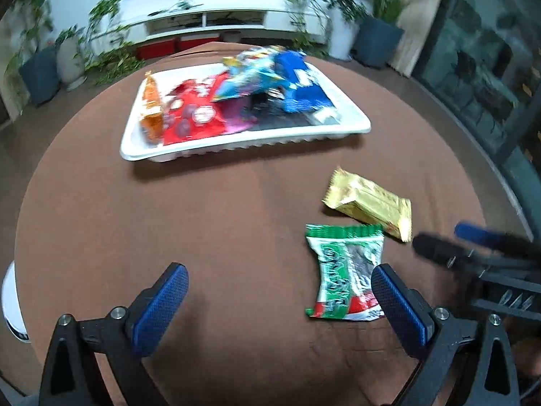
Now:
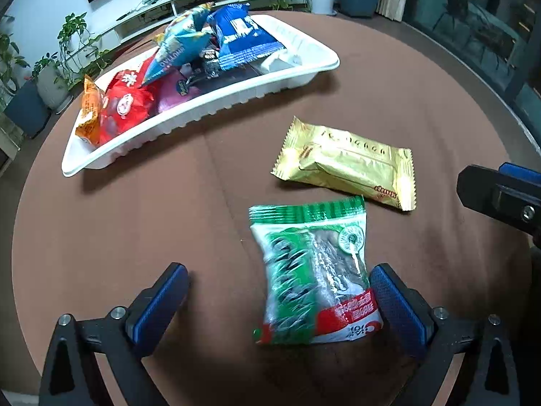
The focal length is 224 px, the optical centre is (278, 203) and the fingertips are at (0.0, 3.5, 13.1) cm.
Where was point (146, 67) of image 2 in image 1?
[218, 85]
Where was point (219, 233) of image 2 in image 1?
[279, 239]
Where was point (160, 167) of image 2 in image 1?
[223, 177]
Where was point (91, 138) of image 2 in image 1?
[153, 131]
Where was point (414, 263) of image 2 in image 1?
[408, 276]
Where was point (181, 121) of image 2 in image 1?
[246, 144]
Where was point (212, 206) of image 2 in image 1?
[273, 217]
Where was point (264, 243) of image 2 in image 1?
[317, 250]
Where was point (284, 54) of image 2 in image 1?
[334, 112]
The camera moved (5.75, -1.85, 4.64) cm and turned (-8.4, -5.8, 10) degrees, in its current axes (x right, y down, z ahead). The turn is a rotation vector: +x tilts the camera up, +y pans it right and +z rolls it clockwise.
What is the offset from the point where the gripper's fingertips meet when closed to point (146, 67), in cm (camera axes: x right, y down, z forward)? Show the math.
In image 1: (218, 85)
Lens distortion: too large to triangulate
Estimated depth ≈ 16.1 cm
Right of the camera ≈ -12.9 cm
Down from the camera ≈ -13.3 cm
Offset = (right, down, depth) − fingertips = (-12.9, -13.3, 16.1) − (0.0, 3.5, 13.1) = (-12.9, -16.8, 3.0) cm
Would the fingertips close on that exact spot? no
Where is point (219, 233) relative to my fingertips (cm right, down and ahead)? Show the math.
In image 1: (279, 239)
Lens distortion: small
Corrected for the turn = (279, 239) rotated by (8.4, 5.8, -10) degrees = (305, 203)
Disparity in x = 305 − 219 = 86 px
Pixels from centre = 305 − 278 = 27 px
Depth = (focal length × move right − pixels from centre × move ahead) / disparity = (224 × 5.75 − 27 × 4.64) / 86 = (1288 − 125.28) / 86 = 1162.72 / 86 = 13.5 cm
Right of the camera = (x − centre x) × depth / focal length = (219 − 278) × 13.5 / 224 = -3.6 cm
Down from the camera = (y − centre y) × depth / focal length = (233 − 203) × 13.5 / 224 = 1.8 cm
Offset = (right, down, depth) − fingertips = (-3.6, 1.8, 13.5) − (0.0, 3.5, 13.1) = (-3.6, -1.7, 0.4) cm
Would the fingertips close on that exact spot? maybe
